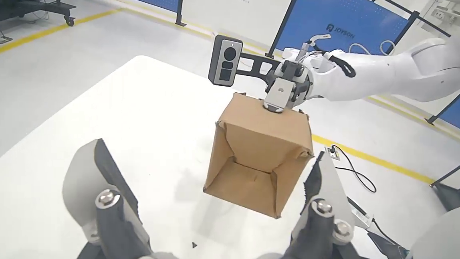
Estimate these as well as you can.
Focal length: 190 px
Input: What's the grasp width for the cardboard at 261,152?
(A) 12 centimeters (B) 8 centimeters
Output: (B) 8 centimeters
